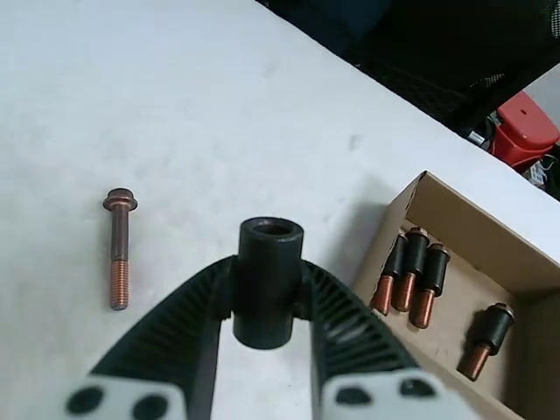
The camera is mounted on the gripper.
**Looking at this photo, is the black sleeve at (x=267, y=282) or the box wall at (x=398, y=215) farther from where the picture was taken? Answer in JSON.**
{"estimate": "box wall"}

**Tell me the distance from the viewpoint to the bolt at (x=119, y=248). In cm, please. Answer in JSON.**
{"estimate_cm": 23.4}

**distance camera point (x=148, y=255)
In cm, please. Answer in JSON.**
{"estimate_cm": 25.1}

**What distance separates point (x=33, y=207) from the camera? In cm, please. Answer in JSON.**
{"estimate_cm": 24.5}

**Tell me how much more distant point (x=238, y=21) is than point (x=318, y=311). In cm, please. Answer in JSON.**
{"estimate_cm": 33.9}

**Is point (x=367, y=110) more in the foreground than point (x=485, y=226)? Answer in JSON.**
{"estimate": false}

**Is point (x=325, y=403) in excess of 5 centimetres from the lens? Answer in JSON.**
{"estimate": true}

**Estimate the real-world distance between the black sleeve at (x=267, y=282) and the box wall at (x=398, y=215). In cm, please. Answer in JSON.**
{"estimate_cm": 19.0}

